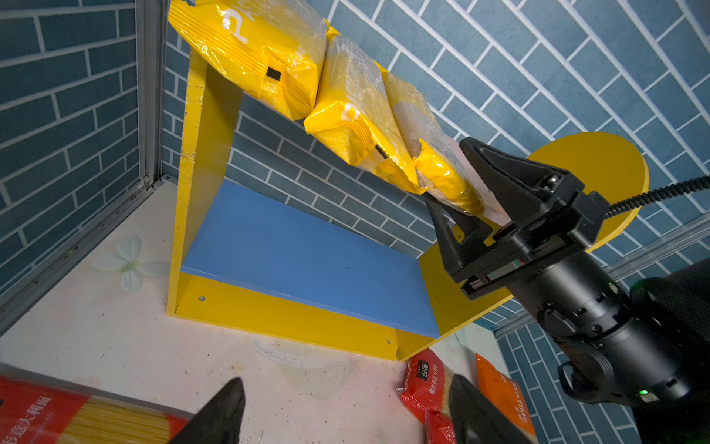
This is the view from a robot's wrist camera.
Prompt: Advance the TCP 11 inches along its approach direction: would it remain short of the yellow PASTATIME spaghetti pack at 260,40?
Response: No

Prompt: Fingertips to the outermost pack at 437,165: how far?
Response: Approximately 157 millimetres

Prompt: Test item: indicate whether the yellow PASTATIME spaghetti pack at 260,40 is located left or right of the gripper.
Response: Left

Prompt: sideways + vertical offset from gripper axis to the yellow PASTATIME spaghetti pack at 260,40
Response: Left 48 millimetres, up 121 millimetres

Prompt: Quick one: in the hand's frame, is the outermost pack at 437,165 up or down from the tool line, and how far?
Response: Up 52 millimetres

